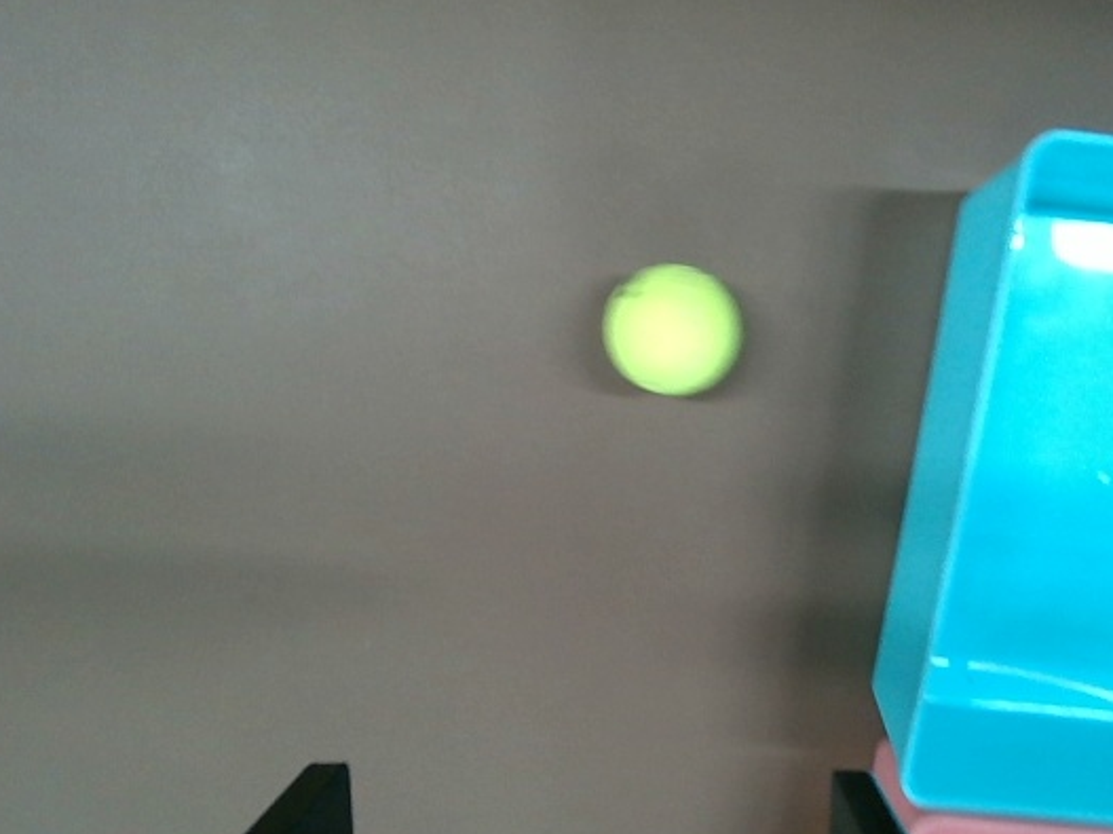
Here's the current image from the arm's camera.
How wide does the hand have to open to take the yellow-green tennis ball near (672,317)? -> 7.2 centimeters
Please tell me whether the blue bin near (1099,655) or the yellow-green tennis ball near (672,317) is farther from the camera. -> the blue bin
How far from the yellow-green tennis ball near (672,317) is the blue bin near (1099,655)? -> 33.9 centimeters
